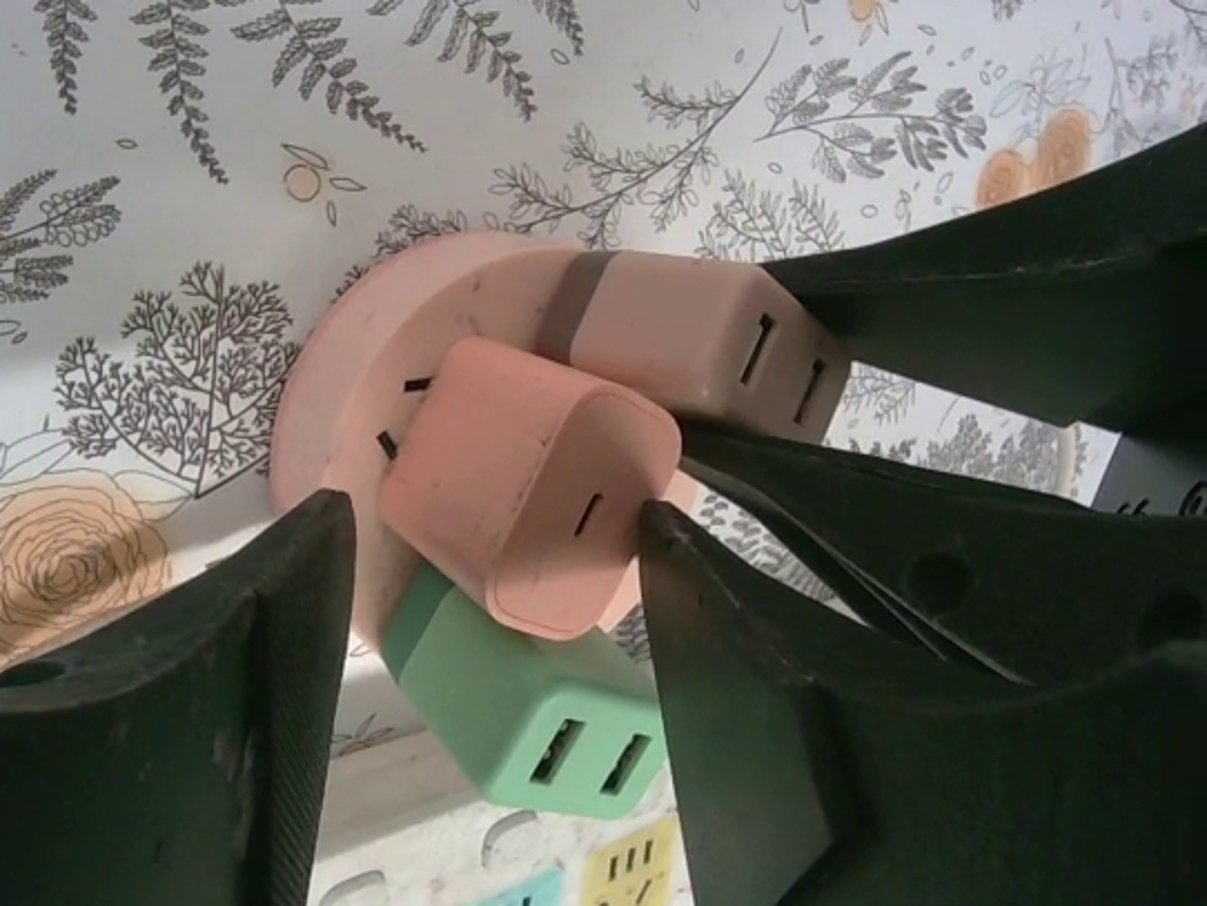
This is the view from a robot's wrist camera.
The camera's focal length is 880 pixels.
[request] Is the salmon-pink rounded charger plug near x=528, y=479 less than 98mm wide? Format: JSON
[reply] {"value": true}
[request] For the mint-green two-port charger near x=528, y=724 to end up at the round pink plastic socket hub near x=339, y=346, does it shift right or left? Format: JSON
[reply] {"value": "left"}
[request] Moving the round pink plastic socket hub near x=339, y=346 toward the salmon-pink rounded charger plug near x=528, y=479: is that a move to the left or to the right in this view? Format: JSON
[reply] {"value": "right"}
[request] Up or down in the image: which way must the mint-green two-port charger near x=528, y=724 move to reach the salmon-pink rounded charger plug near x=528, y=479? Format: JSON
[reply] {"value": "up"}
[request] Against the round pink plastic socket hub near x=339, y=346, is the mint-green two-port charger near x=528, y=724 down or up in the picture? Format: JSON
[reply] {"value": "down"}
